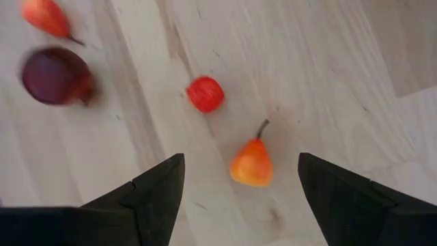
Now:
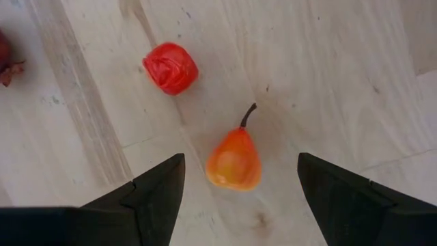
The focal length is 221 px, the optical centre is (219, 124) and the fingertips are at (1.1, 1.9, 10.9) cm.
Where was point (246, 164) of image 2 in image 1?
[260, 166]
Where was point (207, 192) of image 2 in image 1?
[230, 190]
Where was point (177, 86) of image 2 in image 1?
[209, 107]
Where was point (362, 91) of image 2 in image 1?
[353, 110]
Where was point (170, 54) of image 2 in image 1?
[205, 84]
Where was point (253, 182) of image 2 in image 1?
[266, 180]
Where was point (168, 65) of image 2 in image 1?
[204, 92]
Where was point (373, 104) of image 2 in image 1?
[363, 120]
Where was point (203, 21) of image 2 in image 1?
[229, 59]
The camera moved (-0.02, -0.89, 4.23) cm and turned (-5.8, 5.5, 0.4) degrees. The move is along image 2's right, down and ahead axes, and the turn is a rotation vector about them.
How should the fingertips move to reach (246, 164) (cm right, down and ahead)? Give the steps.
In image 1: (260, 166)
Lens distortion: small
Corrected for the turn = (260, 166) rotated by (5.8, -5.5, -0.4) degrees = (238, 143)
Disparity in y = 143 - 164 = -21 px
Pixels from centre = 143 - 124 = 19 px
Depth = (focal length * move down - pixels from centre * move ahead) / disparity = (221 * (-0.89) - 19 * 4.23) / (-21) = (-196.69 - 80.37) / (-21) = -277.06 / (-21) = 13.2 cm
Right of the camera = (x - centre x) * depth / focal length = (246 - 219) * 13.2 / 221 = 1.6 cm
Down from the camera = (y - centre y) * depth / focal length = (164 - 124) * 13.2 / 221 = 2.4 cm
Offset = (right, down, depth) - fingertips = (1.6, 2.4, 13.2) - (1.1, 1.9, 10.9) = (0.5, 0.5, 2.3) cm
Between the fingers? no
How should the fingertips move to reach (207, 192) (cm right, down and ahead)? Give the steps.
In image 1: (230, 190)
Lens distortion: small
Corrected for the turn = (230, 190) rotated by (5.8, -5.5, -0.4) degrees = (209, 166)
Disparity in y = 166 - 192 = -26 px
Pixels from centre = 166 - 124 = 42 px
Depth = (focal length * move down - pixels from centre * move ahead) / disparity = (221 * (-0.89) - 42 * 4.23) / (-26) = (-196.69 - 177.66) / (-26) = -374.35 / (-26) = 14.4 cm
Right of the camera = (x - centre x) * depth / focal length = (207 - 219) * 14.4 / 221 = -0.8 cm
Down from the camera = (y - centre y) * depth / focal length = (192 - 124) * 14.4 / 221 = 4.4 cm
Offset = (right, down, depth) - fingertips = (-0.8, 4.4, 14.4) - (1.1, 1.9, 10.9) = (-1.9, 2.5, 3.5) cm
Between the fingers? no
